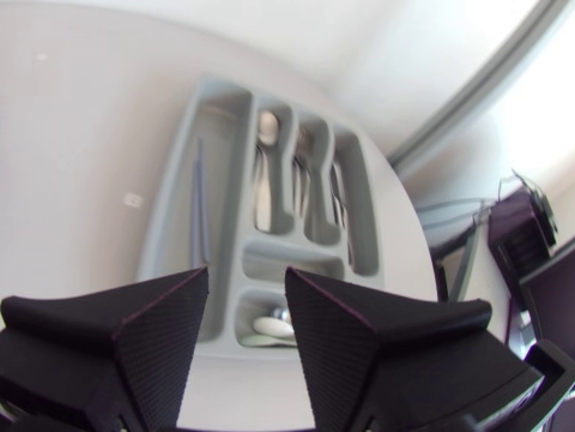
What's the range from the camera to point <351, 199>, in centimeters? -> Depth: 41.7 cm.
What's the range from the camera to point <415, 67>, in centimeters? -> Depth: 59.6 cm.
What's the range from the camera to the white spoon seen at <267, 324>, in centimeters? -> Depth: 26.5 cm.
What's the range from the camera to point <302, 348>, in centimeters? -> Depth: 11.3 cm.
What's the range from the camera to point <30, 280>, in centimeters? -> Depth: 17.0 cm.
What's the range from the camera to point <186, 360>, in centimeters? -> Depth: 9.8 cm.
